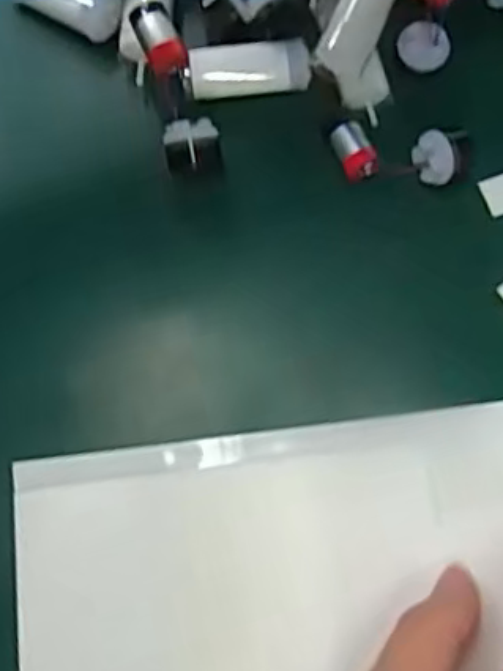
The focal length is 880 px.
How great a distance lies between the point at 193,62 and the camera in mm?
347

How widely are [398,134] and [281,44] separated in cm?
6.0

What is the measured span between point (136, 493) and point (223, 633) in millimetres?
58

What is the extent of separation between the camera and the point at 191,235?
15.26 inches

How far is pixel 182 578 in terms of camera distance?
1.069ft

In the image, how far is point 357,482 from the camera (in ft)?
1.057

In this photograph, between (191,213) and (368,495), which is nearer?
(368,495)

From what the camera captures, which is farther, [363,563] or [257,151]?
[257,151]

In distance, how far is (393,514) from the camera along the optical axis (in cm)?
31.9

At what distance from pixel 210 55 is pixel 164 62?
0.021 meters

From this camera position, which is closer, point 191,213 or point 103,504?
point 103,504

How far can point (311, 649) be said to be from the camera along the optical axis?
12.54 inches

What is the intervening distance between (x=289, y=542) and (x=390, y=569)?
3.7 cm

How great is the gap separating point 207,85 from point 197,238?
0.069 metres

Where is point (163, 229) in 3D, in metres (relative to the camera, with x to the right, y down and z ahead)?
(-0.039, -0.047, 0.388)

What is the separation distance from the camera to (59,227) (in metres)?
0.390

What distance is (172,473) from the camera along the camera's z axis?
326mm

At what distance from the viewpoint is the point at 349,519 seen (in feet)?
1.056

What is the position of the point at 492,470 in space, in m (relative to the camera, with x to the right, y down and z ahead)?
(0.087, 0.048, 0.317)

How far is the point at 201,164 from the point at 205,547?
0.144m

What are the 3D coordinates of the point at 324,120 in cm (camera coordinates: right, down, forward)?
(3.0, -9.0, 35.8)
